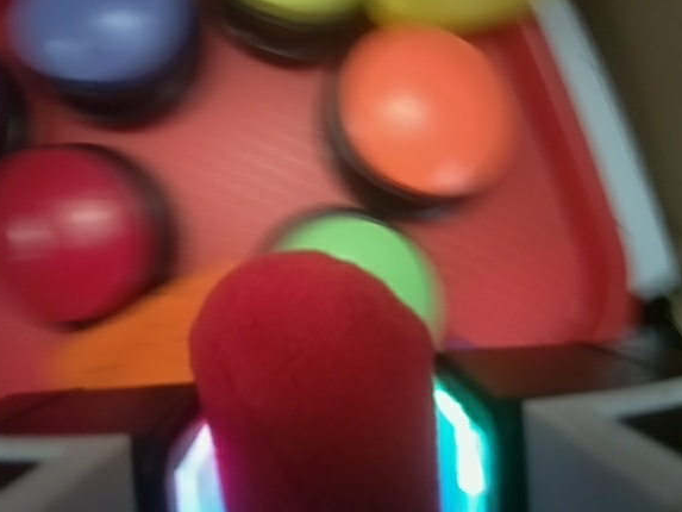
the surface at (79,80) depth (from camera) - 0.151 m.
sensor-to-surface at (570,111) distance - 0.194 m.
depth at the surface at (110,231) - 0.147 m.
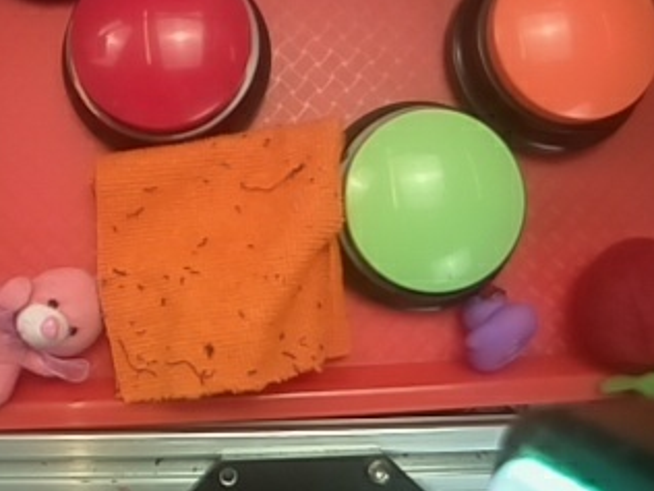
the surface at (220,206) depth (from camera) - 0.265 m.
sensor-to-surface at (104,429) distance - 0.267 m.
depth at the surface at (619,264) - 0.278 m.
